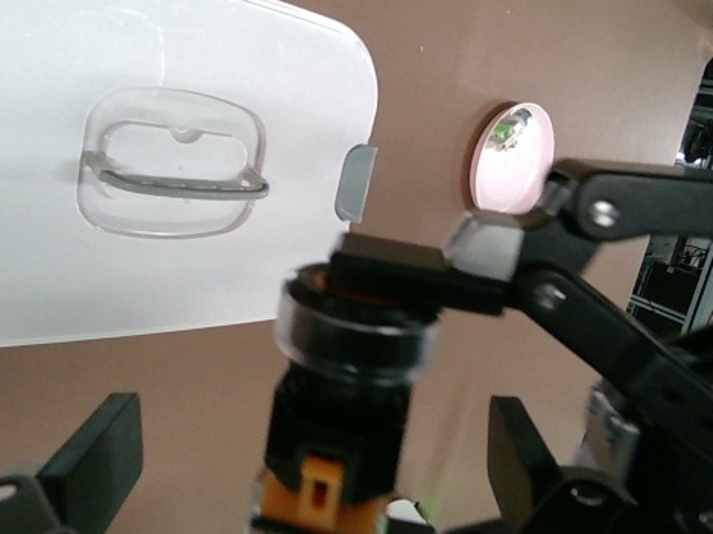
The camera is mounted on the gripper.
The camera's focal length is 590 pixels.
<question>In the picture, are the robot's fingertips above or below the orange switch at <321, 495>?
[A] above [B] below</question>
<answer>A</answer>
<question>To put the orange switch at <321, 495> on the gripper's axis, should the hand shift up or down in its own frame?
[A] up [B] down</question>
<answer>B</answer>
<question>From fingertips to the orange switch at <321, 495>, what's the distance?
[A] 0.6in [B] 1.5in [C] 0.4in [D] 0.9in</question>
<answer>B</answer>
